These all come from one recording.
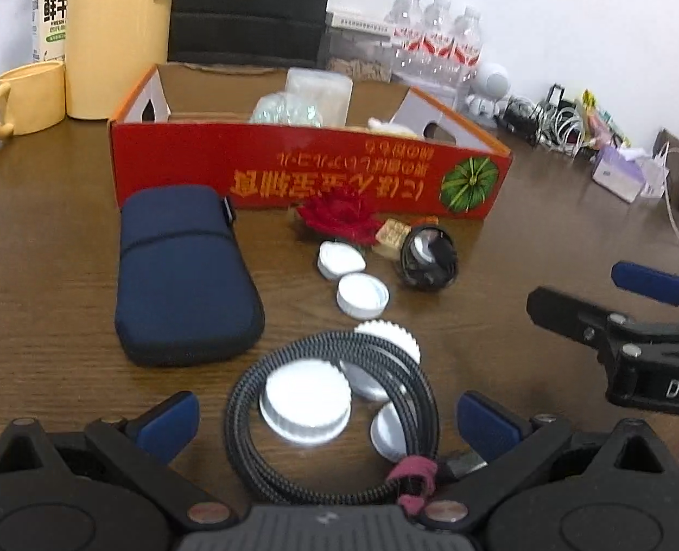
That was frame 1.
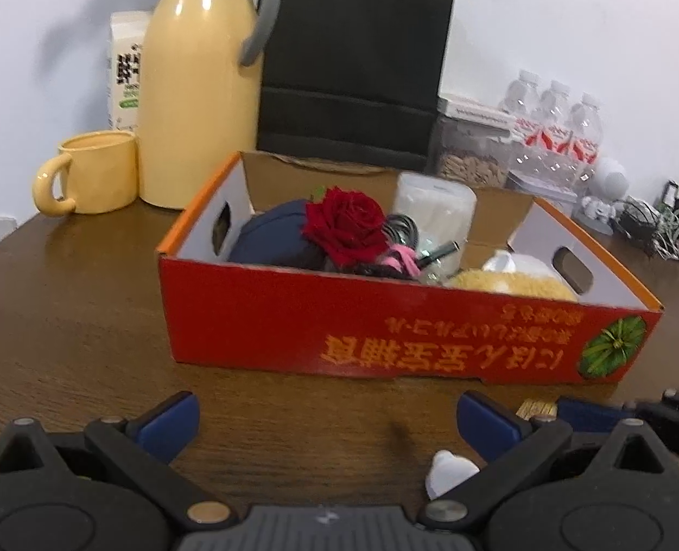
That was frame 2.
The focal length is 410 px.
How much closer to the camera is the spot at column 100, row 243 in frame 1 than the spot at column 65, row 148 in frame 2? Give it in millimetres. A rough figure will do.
106mm
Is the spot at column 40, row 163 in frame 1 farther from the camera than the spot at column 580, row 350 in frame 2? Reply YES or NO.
YES
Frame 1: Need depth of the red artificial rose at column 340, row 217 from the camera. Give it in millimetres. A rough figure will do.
around 267mm
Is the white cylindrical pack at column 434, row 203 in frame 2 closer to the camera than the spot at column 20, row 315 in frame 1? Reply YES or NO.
NO
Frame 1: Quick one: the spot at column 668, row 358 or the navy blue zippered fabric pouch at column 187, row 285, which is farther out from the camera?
the navy blue zippered fabric pouch at column 187, row 285
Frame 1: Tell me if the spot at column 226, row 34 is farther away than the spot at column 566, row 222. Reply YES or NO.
YES
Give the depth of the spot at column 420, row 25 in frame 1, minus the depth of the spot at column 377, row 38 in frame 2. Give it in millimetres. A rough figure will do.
177mm
